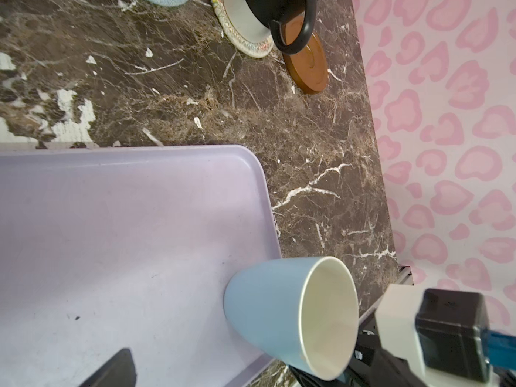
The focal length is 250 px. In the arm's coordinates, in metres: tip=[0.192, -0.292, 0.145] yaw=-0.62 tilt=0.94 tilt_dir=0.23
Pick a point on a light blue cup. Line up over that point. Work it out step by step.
Light blue cup: pixel (274, 311)
Going straight down, the gripper lands at: (131, 318)
Error right in the picture ≈ 0.078 m
Error up in the picture ≈ 0.005 m
Picture right, in the arm's axes = (cos(yaw), sin(yaw)) = (cos(-0.62), sin(-0.62)) = (0.814, -0.581)
Picture up, in the arm's axes = (-sin(yaw), cos(yaw)) = (0.581, 0.814)
Move = error right · picture right + error up · picture up = 0.078 · (0.814, -0.581) + 0.005 · (0.581, 0.814) = (0.066, -0.041) m
Target = tip + move = (0.192, -0.292) + (0.066, -0.041) = (0.258, -0.333) m
Distance to move = √(0.066² + (-0.041)²) = 0.078 m
Already lined up (within 0.02 m)? 0.078 ≥ 0.02, so no
